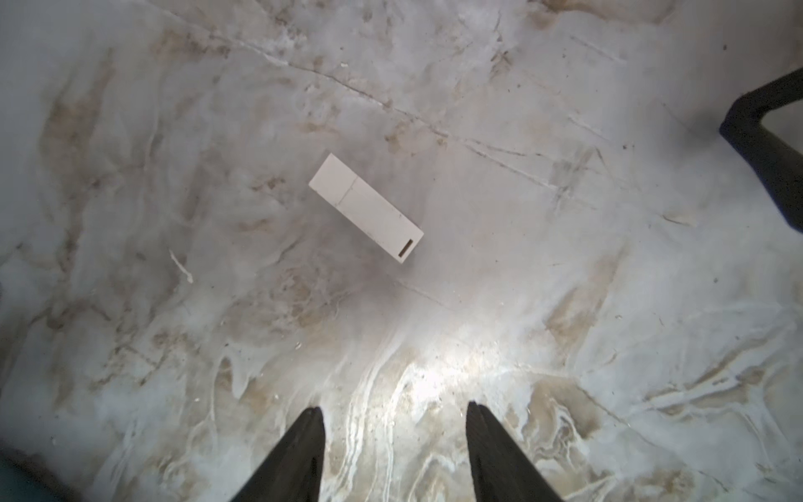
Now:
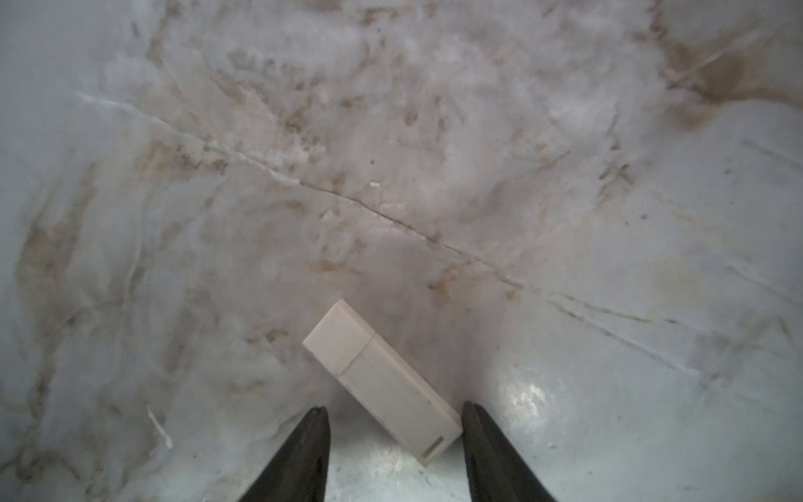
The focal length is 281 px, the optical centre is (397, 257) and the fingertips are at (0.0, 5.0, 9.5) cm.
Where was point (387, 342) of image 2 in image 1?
[363, 180]
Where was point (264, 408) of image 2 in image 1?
[268, 241]
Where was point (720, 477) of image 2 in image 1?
[572, 254]
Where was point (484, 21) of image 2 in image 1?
out of view
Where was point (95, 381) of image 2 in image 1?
[121, 234]
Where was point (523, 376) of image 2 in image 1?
[452, 198]
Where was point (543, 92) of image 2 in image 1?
[453, 1]
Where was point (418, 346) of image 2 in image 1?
[381, 182]
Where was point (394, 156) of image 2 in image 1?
[357, 44]
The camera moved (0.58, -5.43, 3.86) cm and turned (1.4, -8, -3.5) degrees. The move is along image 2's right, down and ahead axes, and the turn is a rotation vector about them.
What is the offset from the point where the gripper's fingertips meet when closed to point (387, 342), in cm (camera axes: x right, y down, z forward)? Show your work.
Match in image 1: (363, 180)
Lens distortion: small
Corrected for the turn = (363, 180) rotated by (-1.4, 8, 3.5) degrees = (407, 187)
Parallax in y = 187 - 342 = -155 px
Pixels from centre = 187 - 257 = -70 px
Depth = (focal length · move down - pixels from centre · move ahead) / parallax = (281 · (-5.43) - (-70) · 3.86) / (-155) = (-1525.83 - (-270.2)) / (-155) = -1255.63 / (-155) = 8.1 cm
Right of the camera ≈ -0.3 cm
Down from the camera ≈ 2.3 cm
Offset = (right, down, depth) - fingertips = (-0.3, 2.3, 8.1) - (0.0, 5.0, 9.5) = (-0.3, -2.7, -1.4) cm
Between the fingers? no
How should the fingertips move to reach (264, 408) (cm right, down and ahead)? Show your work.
Match in image 1: (268, 241)
Lens distortion: small
Corrected for the turn = (268, 241) rotated by (-1.4, 8, 3.5) degrees = (314, 242)
Parallax in y = 242 - 408 = -166 px
Pixels from centre = 242 - 257 = -15 px
Depth = (focal length · move down - pixels from centre · move ahead) / parallax = (281 · (-5.43) - (-15) · 3.86) / (-166) = (-1525.83 - (-57.9)) / (-166) = -1467.93 / (-166) = 8.8 cm
Right of the camera ≈ -4.2 cm
Down from the camera ≈ 4.5 cm
Offset = (right, down, depth) - fingertips = (-4.2, 4.5, 8.8) - (0.0, 5.0, 9.5) = (-4.2, -0.5, -0.7) cm
Between the fingers? maybe
